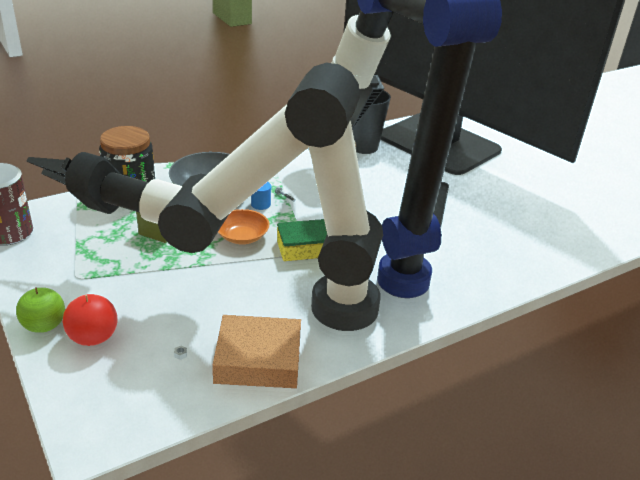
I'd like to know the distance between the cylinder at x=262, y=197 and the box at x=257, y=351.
Roughly 0.38 meters in a straight line.
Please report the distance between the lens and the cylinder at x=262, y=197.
Around 1.21 meters.
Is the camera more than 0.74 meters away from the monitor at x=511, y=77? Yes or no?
Yes
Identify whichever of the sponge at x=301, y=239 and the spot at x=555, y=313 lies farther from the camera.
It's the spot at x=555, y=313.
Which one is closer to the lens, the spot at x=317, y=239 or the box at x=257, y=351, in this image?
Closer: the box at x=257, y=351
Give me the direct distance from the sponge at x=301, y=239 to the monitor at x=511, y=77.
They're about 0.51 meters apart.
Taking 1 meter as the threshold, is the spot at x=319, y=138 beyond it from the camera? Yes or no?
No
